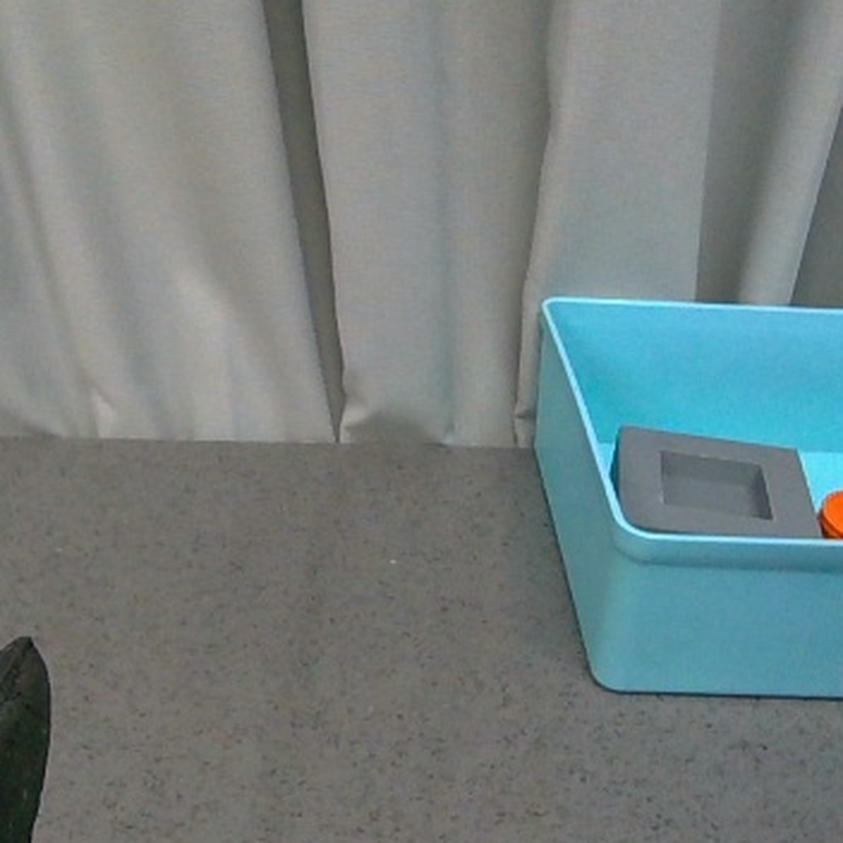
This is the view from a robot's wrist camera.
Question: Estimate how much forward motion is left before the fingertips come level with the blue box at (678,614).
Answer: 10.2 inches.

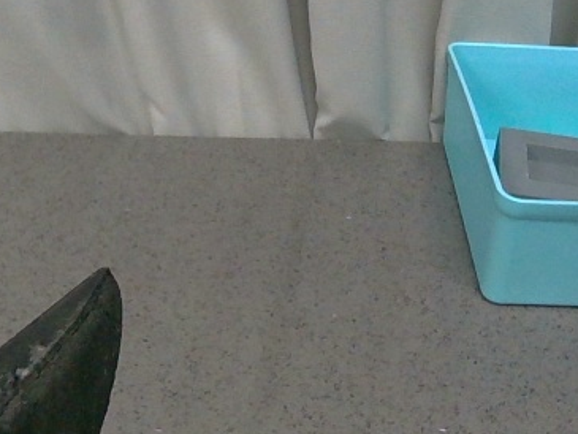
Question: Estimate how much forward motion is left before the fingertips come level with the square-recess cube at (542,165).
Answer: 13.4 inches.

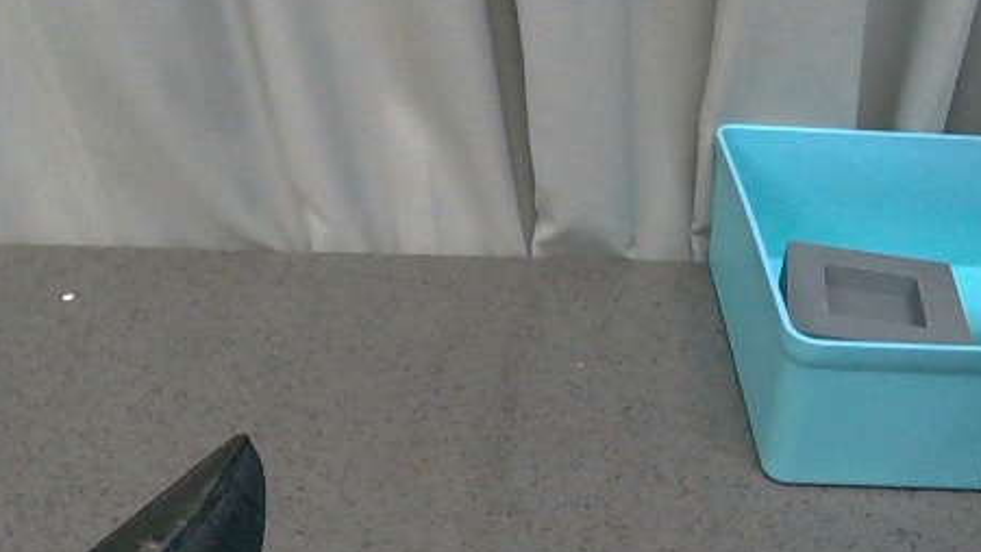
Question: Estimate how much forward motion is left before the fingertips come level with the blue box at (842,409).
Answer: 10.1 inches.

